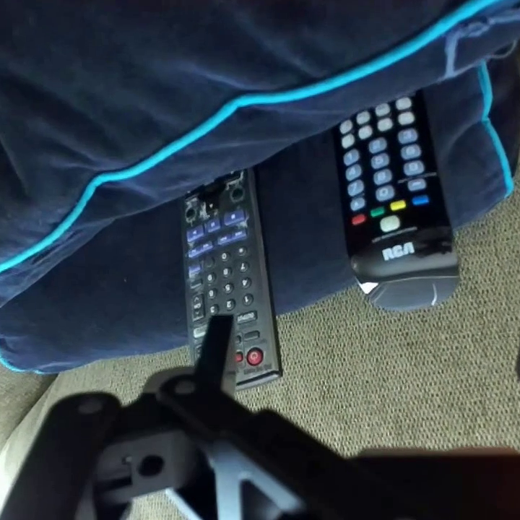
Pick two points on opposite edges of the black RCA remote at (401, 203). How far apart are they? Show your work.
Physical size ≈ 4.5 cm
Edges: (343, 216), (443, 194)
Size in pixels = √((443 - 343)² + (216 - 194)²) = 102 px
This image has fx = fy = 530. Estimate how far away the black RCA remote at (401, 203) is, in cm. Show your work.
Distance from the camera = focal length × physical size / size in pixels = 530 × 4.5 / 102 = 23.4 cm
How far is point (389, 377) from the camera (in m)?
0.373
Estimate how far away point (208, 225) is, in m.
0.293
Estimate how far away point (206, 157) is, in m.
0.197
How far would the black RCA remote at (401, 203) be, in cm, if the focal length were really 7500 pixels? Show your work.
Distance from the camera = focal length × physical size / size in pixels = 7500 × 4.5 / 102 = 330.9 cm
